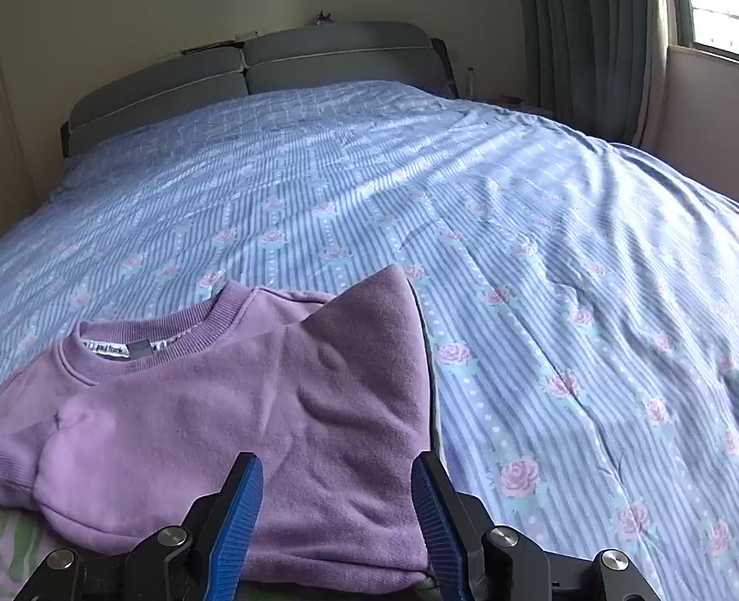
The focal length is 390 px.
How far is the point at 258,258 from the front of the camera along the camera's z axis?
1.054 feet

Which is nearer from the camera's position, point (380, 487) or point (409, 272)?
point (380, 487)

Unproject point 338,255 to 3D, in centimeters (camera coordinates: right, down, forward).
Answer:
(-2.5, -3.7, 31.8)

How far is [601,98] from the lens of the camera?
141.1 cm

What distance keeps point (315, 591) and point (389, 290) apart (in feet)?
0.489

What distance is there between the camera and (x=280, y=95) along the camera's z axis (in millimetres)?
1300

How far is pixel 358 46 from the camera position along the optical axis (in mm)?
1531

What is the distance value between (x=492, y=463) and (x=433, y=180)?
1.166 feet

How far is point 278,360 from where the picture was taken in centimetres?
21.3

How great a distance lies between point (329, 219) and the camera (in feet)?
1.230

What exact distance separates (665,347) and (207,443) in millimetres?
295

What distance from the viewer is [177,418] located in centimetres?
18.7

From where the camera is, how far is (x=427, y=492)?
0.314 ft

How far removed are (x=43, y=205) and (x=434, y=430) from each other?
147.4cm

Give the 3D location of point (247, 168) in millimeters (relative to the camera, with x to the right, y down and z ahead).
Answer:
(-190, -216, 588)

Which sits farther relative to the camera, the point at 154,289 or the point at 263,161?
the point at 263,161

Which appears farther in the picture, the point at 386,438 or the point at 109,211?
the point at 109,211
